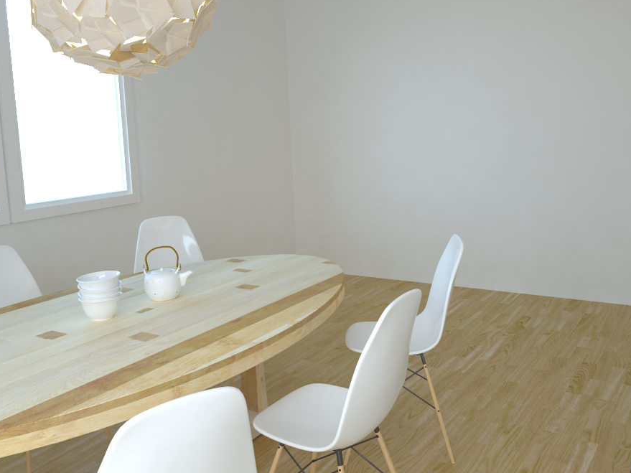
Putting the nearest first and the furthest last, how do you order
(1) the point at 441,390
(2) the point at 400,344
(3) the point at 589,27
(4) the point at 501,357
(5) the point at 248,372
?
(2) the point at 400,344 → (5) the point at 248,372 → (1) the point at 441,390 → (4) the point at 501,357 → (3) the point at 589,27

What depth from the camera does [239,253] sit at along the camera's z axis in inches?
213

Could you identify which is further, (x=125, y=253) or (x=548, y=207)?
(x=548, y=207)

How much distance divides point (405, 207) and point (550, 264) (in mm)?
1258

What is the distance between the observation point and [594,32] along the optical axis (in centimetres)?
436

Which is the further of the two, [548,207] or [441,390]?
[548,207]

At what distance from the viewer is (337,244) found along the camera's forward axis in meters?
5.86

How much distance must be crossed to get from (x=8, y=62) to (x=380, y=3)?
9.74ft

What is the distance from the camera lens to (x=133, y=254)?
4458mm

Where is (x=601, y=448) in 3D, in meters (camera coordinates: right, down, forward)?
(1.20, 0.88, 2.70)

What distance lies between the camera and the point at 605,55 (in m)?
4.35

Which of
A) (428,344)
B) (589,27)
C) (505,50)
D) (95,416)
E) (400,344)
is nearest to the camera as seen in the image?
(95,416)

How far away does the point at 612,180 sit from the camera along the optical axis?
4478 mm

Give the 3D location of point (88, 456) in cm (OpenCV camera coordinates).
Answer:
(-98, 95, 284)

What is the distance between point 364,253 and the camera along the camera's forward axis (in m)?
5.71

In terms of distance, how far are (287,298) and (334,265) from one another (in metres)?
0.56

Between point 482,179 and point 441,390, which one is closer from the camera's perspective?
point 441,390

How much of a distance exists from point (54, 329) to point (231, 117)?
3.25 metres

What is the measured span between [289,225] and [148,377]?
4.26 meters

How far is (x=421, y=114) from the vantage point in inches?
204

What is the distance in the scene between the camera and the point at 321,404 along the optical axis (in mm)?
2186

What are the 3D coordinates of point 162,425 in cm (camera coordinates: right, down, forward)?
(-28, 35, 120)

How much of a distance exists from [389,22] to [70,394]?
170 inches
